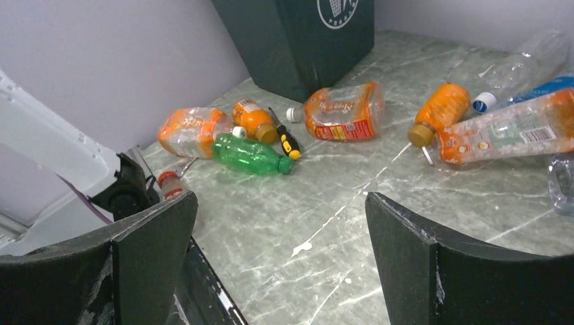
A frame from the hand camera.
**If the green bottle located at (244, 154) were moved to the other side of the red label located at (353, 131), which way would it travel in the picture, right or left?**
Right

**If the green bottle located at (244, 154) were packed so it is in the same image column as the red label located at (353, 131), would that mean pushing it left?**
No

